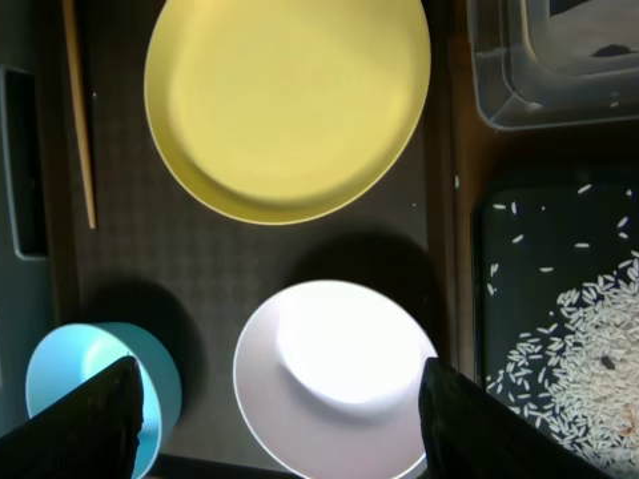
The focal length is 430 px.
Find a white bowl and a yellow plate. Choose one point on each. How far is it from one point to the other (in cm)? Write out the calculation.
White bowl: pixel (334, 350), depth ≈ 28.3 cm
Yellow plate: pixel (286, 85), depth ≈ 28.1 cm
Difference in the image plane ≈ 17.6 cm
Depth difference = 28.3 - 28.1 = 0.2 cm
Straight-line distance = √(difference in the image plane² + depth difference²) = √(17.6² + 0.2²) = 17.6 cm
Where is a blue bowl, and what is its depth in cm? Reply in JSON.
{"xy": [80, 347], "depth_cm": 33.5}
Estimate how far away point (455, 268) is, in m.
0.256
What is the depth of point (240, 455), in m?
0.315
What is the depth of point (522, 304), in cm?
24.7
